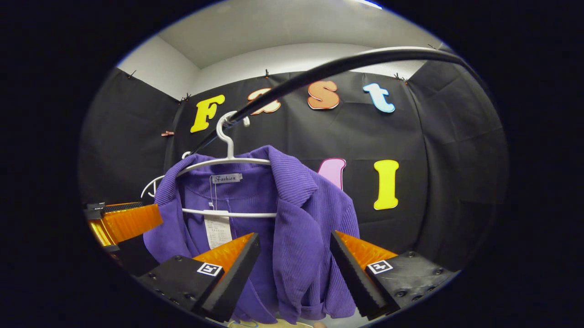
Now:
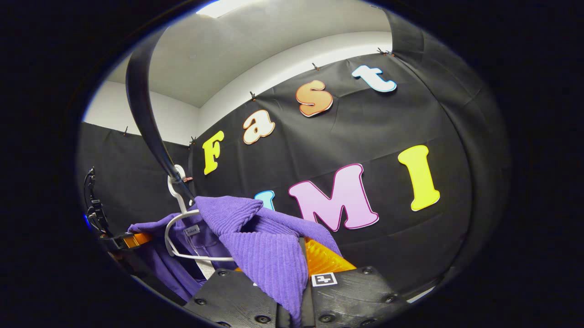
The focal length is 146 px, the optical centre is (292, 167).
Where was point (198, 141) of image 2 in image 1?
[192, 99]
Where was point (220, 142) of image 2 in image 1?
[218, 105]
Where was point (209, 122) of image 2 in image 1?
[210, 84]
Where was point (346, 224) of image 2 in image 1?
hidden
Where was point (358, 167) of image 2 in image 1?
[342, 162]
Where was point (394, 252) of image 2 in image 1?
hidden
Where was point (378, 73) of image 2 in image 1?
[385, 94]
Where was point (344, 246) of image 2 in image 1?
hidden
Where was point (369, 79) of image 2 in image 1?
[375, 96]
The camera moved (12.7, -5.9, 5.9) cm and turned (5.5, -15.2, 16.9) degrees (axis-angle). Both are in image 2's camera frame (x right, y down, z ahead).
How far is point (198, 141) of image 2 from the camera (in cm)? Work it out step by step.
In image 1: (192, 99)
Lens distortion: too large to triangulate
Depth by eye ≈ 106.9 cm
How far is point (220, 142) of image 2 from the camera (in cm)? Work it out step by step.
In image 1: (218, 105)
Lens distortion: too large to triangulate
Depth by eye ≈ 91.8 cm
